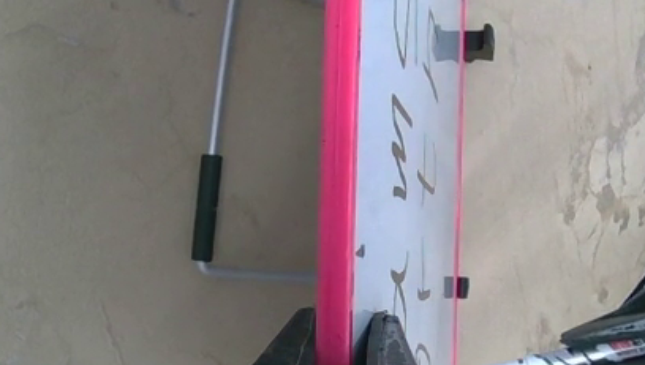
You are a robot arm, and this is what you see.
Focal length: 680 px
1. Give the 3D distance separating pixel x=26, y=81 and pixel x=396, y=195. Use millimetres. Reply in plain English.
Roughly 211mm.
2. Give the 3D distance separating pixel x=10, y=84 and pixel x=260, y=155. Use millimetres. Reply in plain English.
Roughly 121mm.
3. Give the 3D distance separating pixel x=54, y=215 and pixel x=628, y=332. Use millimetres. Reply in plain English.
Roughly 247mm.
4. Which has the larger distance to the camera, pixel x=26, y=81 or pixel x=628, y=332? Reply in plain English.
That's pixel x=26, y=81.
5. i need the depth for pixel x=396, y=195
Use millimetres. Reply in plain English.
About 159mm from the camera.
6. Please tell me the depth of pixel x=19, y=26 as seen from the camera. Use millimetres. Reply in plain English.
Its depth is about 305mm.
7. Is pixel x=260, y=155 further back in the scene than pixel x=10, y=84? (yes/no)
Yes
